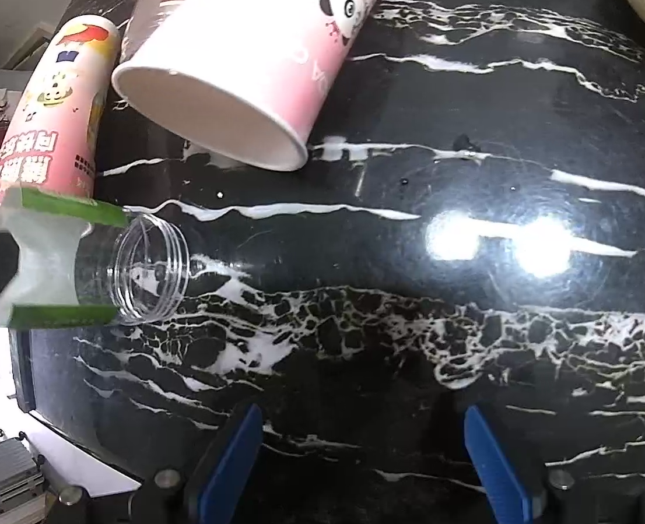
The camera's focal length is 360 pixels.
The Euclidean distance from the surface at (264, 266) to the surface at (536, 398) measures one hundred forty-one millimetres.
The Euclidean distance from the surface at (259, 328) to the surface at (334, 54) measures one hundred twenty-eight millimetres.
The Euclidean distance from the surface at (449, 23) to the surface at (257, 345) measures one hundred ninety-six millimetres.
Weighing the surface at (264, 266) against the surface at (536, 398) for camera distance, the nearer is the surface at (536, 398).
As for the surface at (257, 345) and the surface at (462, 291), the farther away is the surface at (257, 345).
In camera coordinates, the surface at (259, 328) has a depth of one hundred seventy-two millimetres.
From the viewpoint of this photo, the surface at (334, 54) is one hundred twenty-four millimetres away.
